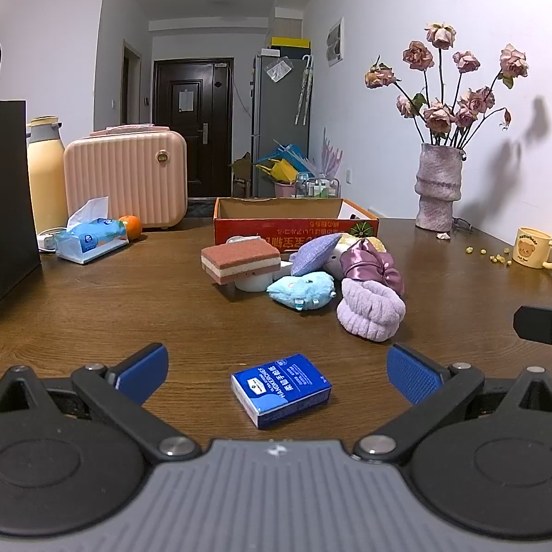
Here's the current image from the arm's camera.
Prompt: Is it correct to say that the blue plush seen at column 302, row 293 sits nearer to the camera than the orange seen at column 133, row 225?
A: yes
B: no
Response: A: yes

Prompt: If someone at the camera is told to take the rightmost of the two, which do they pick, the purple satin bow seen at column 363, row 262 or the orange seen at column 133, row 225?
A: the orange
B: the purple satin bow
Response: B: the purple satin bow

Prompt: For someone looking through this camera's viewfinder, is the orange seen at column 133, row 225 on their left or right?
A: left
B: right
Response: A: left

